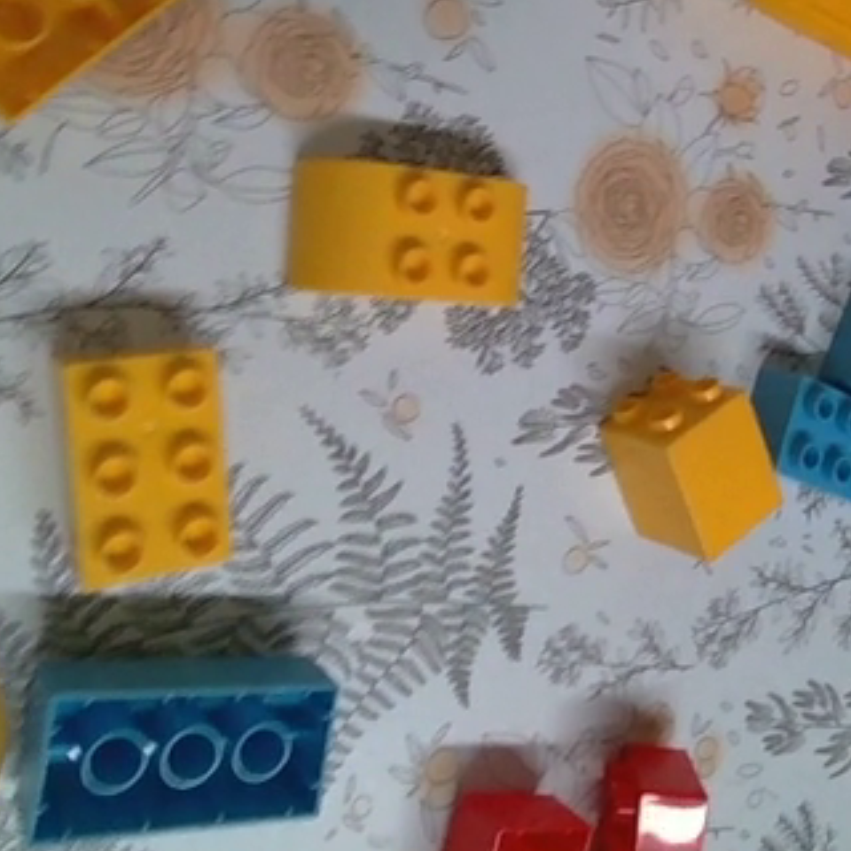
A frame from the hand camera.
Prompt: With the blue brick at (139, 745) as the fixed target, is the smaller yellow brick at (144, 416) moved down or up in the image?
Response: Down

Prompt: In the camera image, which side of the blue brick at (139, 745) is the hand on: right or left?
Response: Right

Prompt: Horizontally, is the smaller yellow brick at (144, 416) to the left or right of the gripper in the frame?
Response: Left

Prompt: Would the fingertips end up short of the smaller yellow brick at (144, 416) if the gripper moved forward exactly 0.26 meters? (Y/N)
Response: N

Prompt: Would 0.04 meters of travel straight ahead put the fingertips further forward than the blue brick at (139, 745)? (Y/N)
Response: N

